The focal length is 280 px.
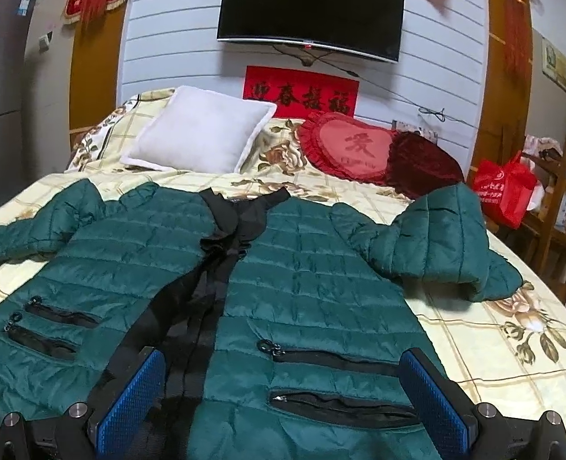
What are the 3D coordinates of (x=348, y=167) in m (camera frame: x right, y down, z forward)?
(0.253, -0.245, 1.049)

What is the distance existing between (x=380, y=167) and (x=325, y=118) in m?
0.306

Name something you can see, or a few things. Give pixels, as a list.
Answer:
- bed (523, 370)

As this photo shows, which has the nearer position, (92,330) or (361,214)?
(92,330)

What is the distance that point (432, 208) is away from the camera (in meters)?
0.349

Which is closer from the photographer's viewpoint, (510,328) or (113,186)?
(510,328)

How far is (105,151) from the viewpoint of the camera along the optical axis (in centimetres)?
85.9

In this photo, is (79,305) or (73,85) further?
(73,85)

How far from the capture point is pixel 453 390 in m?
0.066

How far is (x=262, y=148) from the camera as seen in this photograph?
102.8 centimetres

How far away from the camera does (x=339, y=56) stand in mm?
1020

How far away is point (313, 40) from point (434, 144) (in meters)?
0.700

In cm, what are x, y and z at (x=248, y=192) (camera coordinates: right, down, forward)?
(-7.8, -8.5, 62.4)

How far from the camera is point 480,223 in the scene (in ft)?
1.001

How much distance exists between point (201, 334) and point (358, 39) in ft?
3.763

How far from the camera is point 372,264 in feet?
1.114

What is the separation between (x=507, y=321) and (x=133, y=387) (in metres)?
0.447

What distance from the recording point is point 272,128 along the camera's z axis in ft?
3.547
